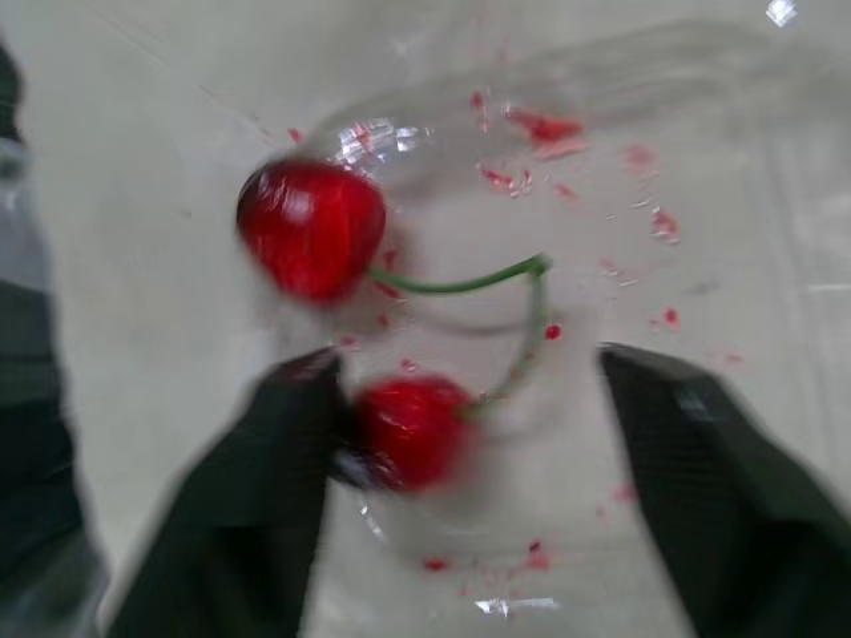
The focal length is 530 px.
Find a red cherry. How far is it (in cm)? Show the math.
Pixel: (311, 219)
Endpoints: (241, 198), (373, 256)
Span in the image = √((373 − 241)² + (256 − 198)²) = 144 px
True span ≈ 2.9 cm
Distance from the camera = focal length × true span ÷ span in the image = 530 × 2.9 ÷ 144 = 10.7 cm
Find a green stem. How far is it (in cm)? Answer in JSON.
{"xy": [533, 266], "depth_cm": 11.1}
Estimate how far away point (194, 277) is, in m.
0.122
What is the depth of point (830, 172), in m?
0.101
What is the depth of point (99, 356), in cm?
12.7
